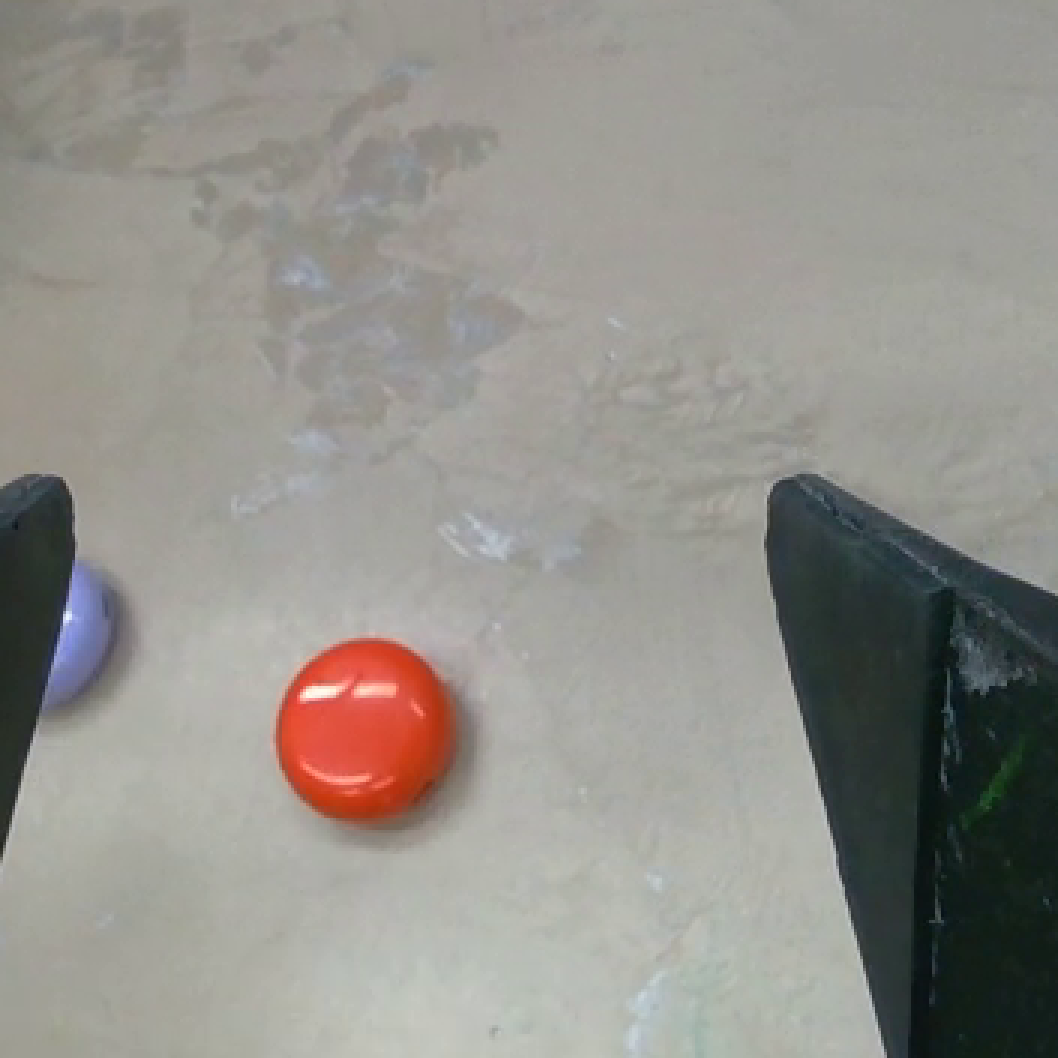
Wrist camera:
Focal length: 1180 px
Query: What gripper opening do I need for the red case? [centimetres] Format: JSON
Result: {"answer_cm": 4.8}
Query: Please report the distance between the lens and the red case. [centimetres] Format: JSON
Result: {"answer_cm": 31.0}
